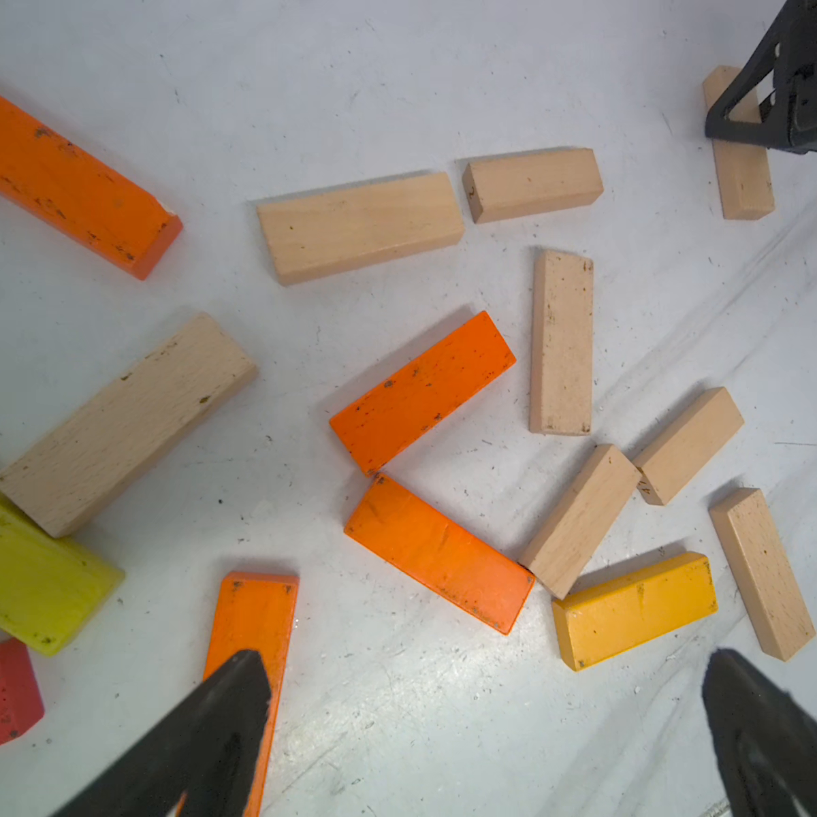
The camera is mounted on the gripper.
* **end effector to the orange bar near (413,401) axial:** 5 inches.
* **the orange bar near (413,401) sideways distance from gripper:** 1 inch left.
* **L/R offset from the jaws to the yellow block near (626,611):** 3 inches right.
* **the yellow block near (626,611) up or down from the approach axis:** Go down.
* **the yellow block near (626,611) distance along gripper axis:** 4 inches.
